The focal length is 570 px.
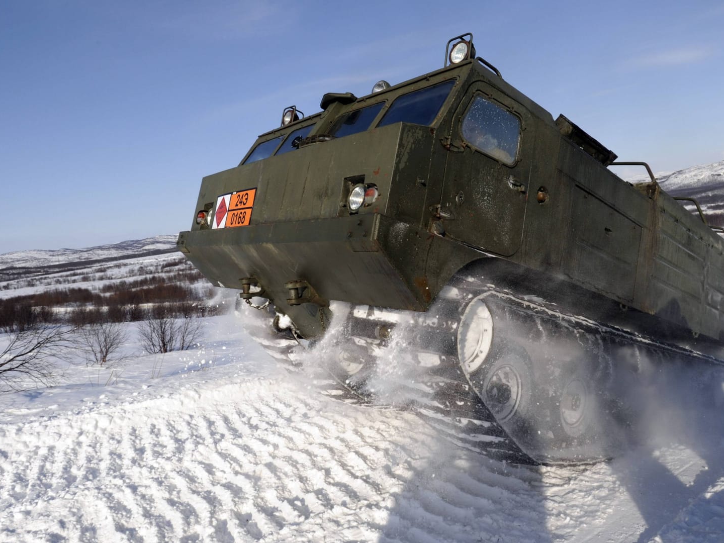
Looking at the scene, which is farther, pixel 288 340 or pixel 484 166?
pixel 288 340

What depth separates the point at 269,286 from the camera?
4.40 m

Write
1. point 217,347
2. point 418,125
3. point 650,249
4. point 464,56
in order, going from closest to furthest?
point 418,125 → point 464,56 → point 650,249 → point 217,347

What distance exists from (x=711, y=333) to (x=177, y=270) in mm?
58094

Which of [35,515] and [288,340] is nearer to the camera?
[35,515]

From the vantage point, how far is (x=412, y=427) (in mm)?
5363

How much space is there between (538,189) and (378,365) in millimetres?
1605

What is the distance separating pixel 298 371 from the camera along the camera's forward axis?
17.1 ft

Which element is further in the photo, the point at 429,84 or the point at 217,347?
the point at 217,347

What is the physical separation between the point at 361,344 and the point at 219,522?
148cm

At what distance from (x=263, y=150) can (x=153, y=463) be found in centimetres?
286

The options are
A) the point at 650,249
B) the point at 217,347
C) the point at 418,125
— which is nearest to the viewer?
the point at 418,125

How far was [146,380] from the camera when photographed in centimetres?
781

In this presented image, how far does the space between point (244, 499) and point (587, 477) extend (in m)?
2.58

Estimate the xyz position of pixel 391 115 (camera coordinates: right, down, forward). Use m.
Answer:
(0.21, -1.07, 3.88)

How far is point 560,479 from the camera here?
167 inches

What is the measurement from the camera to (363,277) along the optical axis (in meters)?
3.30

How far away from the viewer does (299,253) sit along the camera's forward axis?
3.58 meters

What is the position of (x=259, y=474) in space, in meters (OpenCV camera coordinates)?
(-0.80, 1.58, 4.48)

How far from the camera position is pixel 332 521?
3.66 metres

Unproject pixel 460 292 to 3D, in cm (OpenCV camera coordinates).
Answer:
(59, 12, 333)

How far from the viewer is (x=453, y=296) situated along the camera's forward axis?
3.31 metres

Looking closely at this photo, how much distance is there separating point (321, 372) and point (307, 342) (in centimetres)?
41
